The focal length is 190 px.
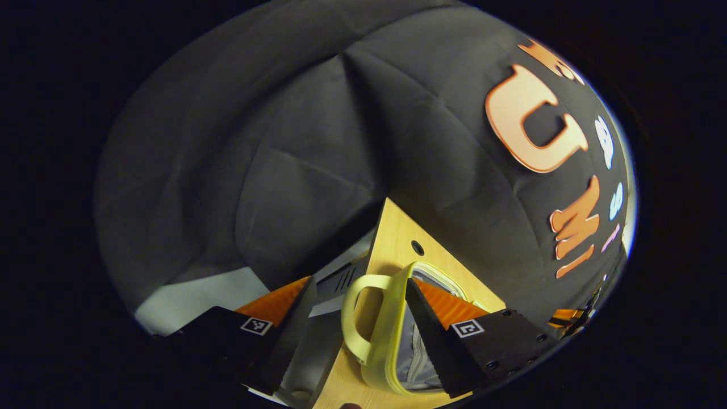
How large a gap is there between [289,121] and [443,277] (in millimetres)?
524

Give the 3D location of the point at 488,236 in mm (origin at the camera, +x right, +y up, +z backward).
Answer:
(433, -108, -511)

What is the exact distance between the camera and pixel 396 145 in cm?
44.0

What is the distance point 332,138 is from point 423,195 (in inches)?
12.47

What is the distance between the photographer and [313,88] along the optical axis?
32.3cm

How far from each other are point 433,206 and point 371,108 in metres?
0.368

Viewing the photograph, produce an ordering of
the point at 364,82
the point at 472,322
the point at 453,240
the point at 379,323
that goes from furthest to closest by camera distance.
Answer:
1. the point at 453,240
2. the point at 364,82
3. the point at 379,323
4. the point at 472,322

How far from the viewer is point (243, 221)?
1.604ft

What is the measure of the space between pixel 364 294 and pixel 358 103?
45.5 centimetres

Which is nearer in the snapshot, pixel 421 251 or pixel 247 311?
pixel 247 311

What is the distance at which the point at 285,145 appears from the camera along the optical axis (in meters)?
0.398

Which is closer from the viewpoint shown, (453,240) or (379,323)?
(379,323)

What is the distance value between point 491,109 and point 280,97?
0.506m

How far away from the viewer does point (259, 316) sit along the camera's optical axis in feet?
0.230

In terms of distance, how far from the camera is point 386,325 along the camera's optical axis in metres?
0.166

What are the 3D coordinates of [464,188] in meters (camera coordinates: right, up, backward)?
(0.288, 0.066, -0.454)

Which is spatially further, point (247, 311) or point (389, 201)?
point (389, 201)

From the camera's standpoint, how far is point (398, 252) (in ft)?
1.326

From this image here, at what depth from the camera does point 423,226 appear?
0.596m

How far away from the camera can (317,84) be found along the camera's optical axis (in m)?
0.319

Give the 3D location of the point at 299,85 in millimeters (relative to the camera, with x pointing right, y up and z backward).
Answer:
(-144, 322, -307)

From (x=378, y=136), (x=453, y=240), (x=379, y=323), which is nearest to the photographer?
(x=379, y=323)

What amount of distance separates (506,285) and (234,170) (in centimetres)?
109.8
